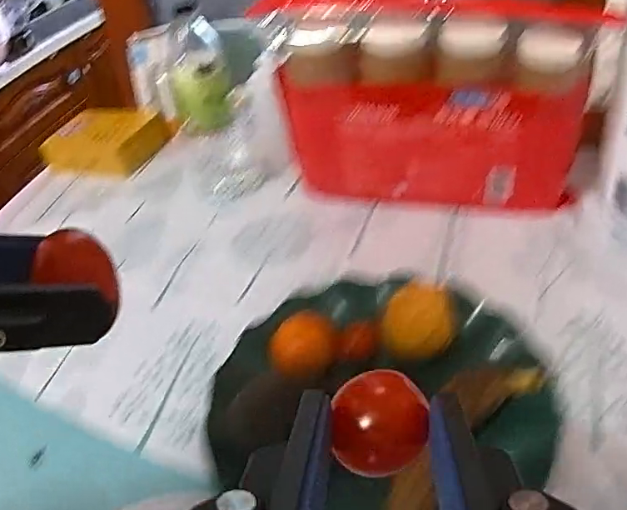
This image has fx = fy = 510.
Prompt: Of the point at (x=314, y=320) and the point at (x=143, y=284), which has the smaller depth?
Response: the point at (x=314, y=320)

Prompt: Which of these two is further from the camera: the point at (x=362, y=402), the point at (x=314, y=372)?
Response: the point at (x=314, y=372)

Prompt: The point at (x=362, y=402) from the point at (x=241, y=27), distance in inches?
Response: 21.8 inches

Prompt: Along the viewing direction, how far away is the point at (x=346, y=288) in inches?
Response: 16.3 inches

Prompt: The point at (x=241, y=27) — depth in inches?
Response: 22.4 inches

